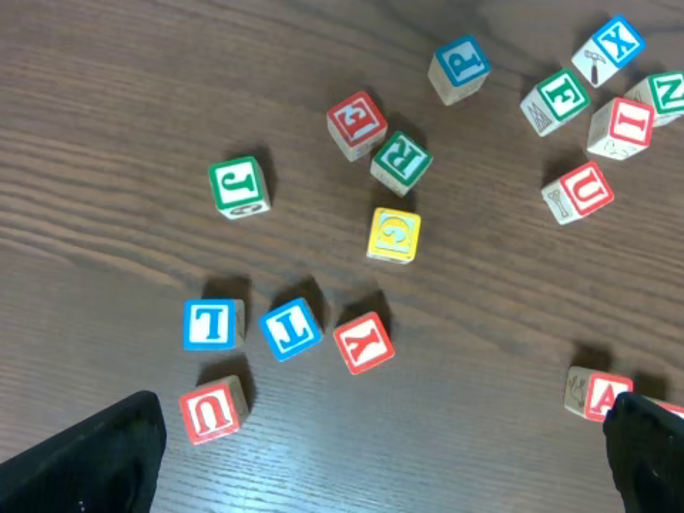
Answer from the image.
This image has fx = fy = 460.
A vertical line sweeps across the photo from right to left. Which does it reach last, the red-lettered block at (364,341) or the cube at (616,43)?
the red-lettered block
Sweeping the cube at (616,43) farther from the red-lettered block at (364,341): fingers go on which side of the cube at (616,43), right or left, in the camera view?
left
